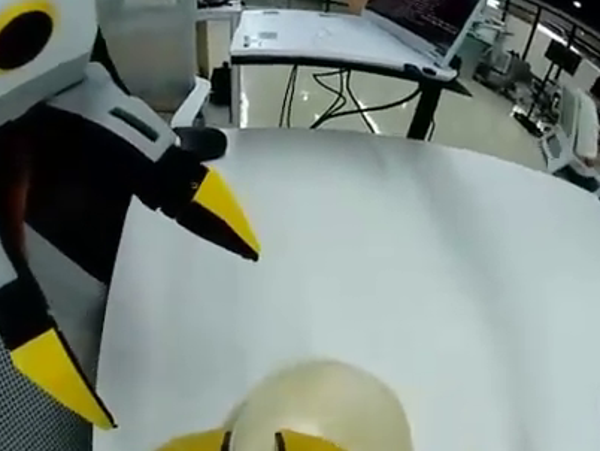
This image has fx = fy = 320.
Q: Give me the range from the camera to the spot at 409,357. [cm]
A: About 24.5 cm.
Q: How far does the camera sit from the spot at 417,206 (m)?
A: About 0.384 m.
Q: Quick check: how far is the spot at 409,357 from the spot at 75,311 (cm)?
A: About 29.6 cm.
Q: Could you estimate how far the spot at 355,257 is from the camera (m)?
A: About 0.310 m.
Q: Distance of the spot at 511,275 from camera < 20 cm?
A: No.
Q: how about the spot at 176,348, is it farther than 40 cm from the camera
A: No.
